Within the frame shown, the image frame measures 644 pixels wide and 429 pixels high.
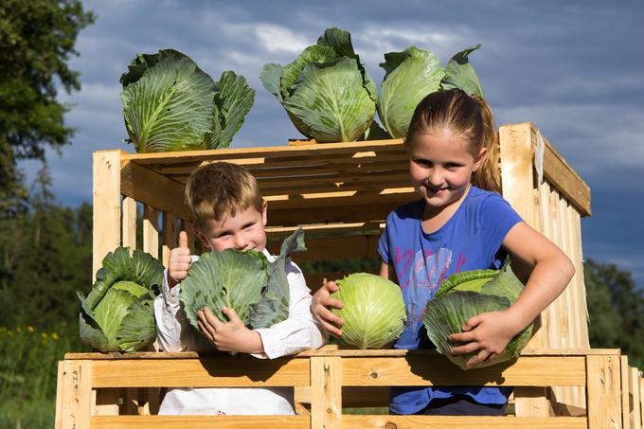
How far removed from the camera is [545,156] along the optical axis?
16.1 feet

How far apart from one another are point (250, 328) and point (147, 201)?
2.00m

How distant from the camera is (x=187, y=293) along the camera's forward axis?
3695 millimetres

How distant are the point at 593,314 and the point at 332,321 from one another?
114 ft

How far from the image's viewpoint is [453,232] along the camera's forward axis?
12.9 feet

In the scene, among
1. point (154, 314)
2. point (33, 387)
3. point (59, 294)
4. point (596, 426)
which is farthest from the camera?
point (59, 294)

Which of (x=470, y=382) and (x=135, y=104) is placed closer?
(x=470, y=382)

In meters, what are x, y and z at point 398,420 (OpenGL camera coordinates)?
(0.34, -0.91, -3.67)

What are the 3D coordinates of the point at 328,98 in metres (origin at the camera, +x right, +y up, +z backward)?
(0.04, 0.69, -4.98)

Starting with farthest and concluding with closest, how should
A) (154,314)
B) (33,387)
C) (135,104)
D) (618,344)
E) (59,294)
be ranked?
(59,294), (618,344), (33,387), (135,104), (154,314)

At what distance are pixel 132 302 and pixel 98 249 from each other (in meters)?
0.79

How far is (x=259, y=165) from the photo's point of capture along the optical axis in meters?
5.27

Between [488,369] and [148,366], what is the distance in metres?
1.59

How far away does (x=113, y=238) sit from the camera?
195 inches

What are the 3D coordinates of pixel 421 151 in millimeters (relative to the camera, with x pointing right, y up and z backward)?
(453, 288, -3791)

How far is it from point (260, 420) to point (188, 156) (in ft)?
5.89

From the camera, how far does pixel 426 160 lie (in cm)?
382

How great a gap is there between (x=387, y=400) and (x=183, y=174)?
8.54ft

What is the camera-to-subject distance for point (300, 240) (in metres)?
3.98

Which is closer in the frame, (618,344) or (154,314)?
(154,314)

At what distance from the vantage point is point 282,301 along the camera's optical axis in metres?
3.80

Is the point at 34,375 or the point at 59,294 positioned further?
the point at 59,294

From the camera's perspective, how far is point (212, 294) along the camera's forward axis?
12.1 feet
